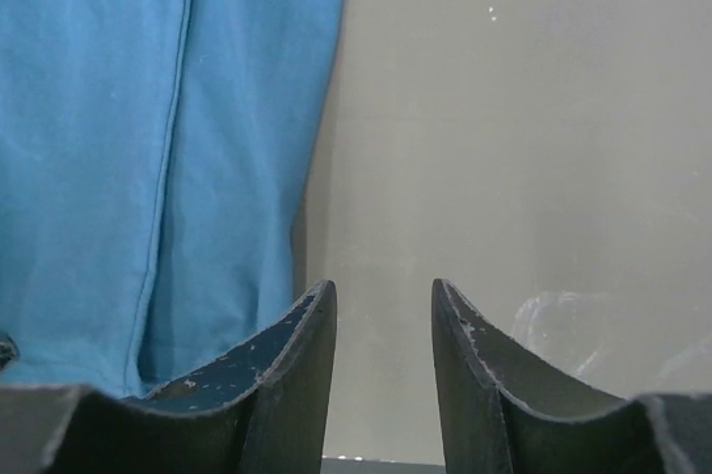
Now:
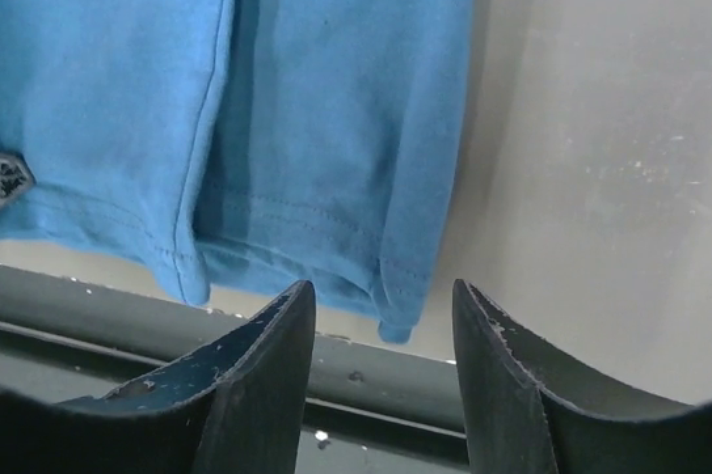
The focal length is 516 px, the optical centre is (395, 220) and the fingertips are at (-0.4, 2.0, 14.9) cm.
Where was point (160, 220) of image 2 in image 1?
[115, 366]
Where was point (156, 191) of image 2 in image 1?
[112, 348]
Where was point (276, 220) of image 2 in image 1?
[188, 359]
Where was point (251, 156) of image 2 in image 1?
[171, 320]
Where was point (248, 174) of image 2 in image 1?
[170, 332]
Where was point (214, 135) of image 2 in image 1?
[149, 309]
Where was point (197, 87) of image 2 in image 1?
[137, 281]
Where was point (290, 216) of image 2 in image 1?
[196, 355]
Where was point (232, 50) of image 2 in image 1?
[159, 257]
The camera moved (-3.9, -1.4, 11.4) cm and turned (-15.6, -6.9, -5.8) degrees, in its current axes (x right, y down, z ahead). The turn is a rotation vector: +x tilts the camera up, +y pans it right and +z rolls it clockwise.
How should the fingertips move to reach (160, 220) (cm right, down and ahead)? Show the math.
Same point in image 1: (115, 366)
Lens distortion: too large to triangulate
Depth by eye ≈ 16.5 cm
Right of the camera = (x − centre x) × depth ÷ focal length = (160 − 395) × 16.5 ÷ 516 = -7.5 cm
Down from the camera = (y − centre y) × depth ÷ focal length = (220 − 220) × 16.5 ÷ 516 = 0.0 cm
Offset = (right, down, depth) − fingertips = (-7.5, 0.0, 16.5) − (-0.4, 2.0, 14.9) = (-7.1, -2.0, 1.6) cm
Would closing now pinch that exact spot? no
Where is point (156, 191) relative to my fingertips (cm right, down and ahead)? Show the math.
Same point in image 1: (112, 348)
Lens distortion: too large to triangulate
Depth by eye ≈ 16.5 cm
Right of the camera = (x − centre x) × depth ÷ focal length = (156 − 395) × 16.5 ÷ 516 = -7.6 cm
Down from the camera = (y − centre y) × depth ÷ focal length = (191 − 220) × 16.5 ÷ 516 = -0.9 cm
Offset = (right, down, depth) − fingertips = (-7.6, -0.9, 16.5) − (-0.4, 2.0, 14.9) = (-7.2, -2.9, 1.6) cm
Would closing now pinch that exact spot? no
